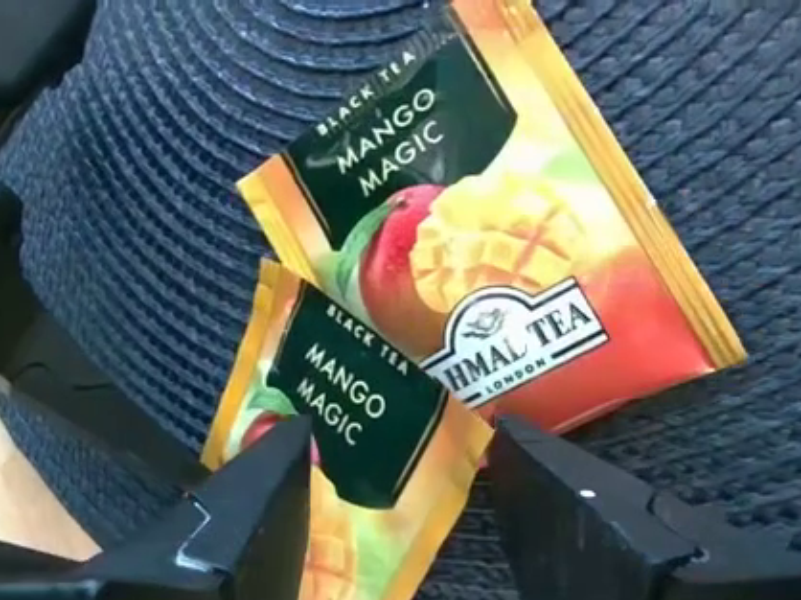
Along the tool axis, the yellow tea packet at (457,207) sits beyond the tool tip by 23 mm.
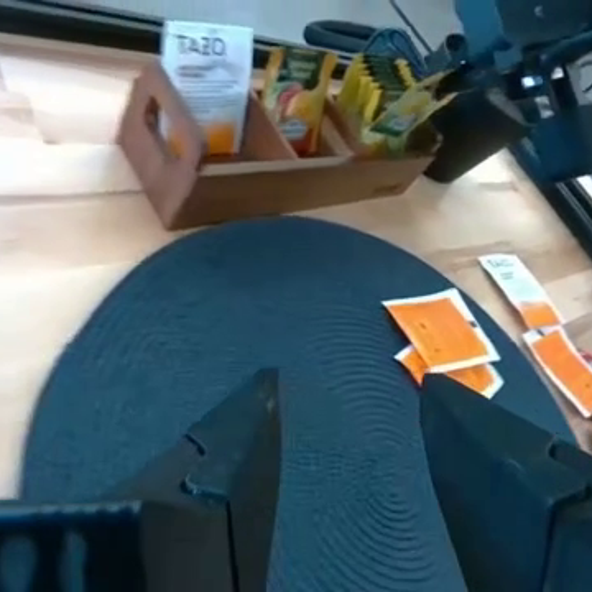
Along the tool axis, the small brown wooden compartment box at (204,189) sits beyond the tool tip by 214 mm.
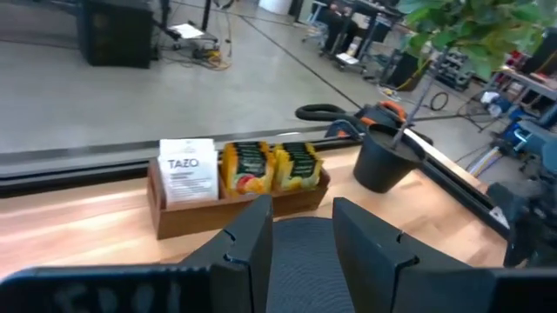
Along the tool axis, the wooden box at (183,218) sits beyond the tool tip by 187 mm.
